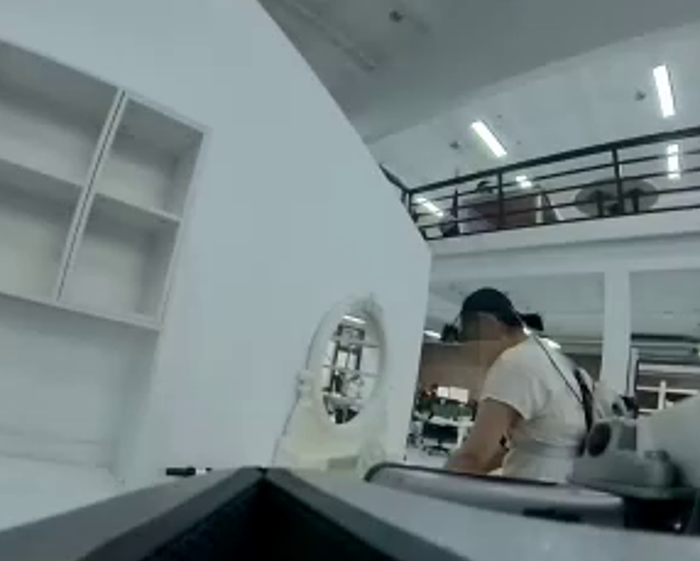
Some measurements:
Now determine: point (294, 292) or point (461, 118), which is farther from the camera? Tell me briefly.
Measured from the camera, the farther of point (294, 292) and point (461, 118) is point (461, 118).
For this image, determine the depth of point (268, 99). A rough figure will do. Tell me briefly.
The estimated depth of point (268, 99) from the camera is 1.5 metres.
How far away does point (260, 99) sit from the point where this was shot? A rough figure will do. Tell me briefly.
The distance between the lens and point (260, 99) is 1.5 metres.
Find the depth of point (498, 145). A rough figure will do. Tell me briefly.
Looking through the camera, point (498, 145) is about 6.1 metres away.
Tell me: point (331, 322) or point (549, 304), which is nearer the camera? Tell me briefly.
Measured from the camera, the closer of point (331, 322) and point (549, 304) is point (331, 322).
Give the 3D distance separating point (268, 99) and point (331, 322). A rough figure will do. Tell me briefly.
The distance from point (268, 99) to point (331, 322) is 1.0 metres.
